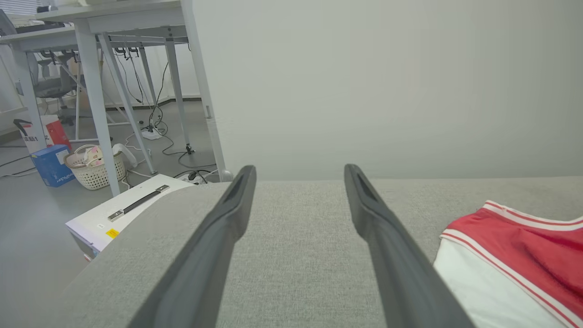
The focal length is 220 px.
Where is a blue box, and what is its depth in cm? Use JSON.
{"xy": [57, 174], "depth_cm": 104.5}
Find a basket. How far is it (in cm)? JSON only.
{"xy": [89, 174], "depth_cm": 99.1}
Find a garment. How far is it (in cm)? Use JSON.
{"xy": [504, 246], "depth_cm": 23.8}
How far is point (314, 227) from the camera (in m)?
0.29
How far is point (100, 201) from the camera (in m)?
0.94
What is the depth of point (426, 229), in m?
0.27
